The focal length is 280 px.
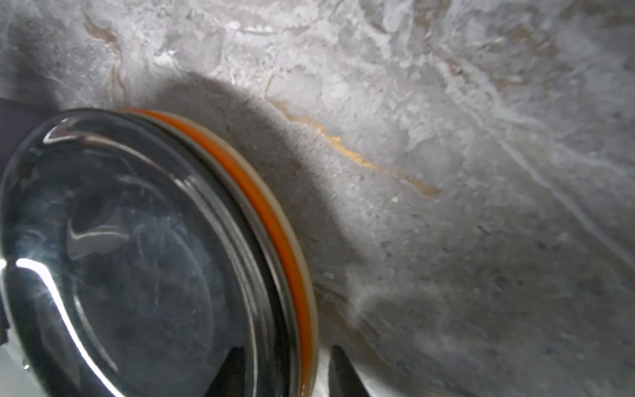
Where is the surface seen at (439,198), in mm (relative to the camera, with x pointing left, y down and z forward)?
(-38, 0, 93)

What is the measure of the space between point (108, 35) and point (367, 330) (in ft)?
0.564

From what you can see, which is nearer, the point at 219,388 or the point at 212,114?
the point at 219,388

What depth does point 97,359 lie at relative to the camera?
0.124 meters

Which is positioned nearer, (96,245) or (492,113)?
(492,113)

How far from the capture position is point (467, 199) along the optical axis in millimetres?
91

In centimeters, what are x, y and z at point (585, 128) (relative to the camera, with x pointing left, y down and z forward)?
(-6.7, -1.6, 8.0)

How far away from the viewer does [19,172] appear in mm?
104

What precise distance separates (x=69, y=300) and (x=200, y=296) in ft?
0.264

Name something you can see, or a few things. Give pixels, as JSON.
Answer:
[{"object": "orange plate", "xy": [268, 201]}]

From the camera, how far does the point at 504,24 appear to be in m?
0.082

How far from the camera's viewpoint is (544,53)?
80 mm

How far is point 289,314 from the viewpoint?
3.28 inches

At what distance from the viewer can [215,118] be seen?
0.115 m

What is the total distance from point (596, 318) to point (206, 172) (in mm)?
116

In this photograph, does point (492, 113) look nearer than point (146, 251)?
Yes

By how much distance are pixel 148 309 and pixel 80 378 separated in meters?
0.054

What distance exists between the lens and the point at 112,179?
10.0 centimetres
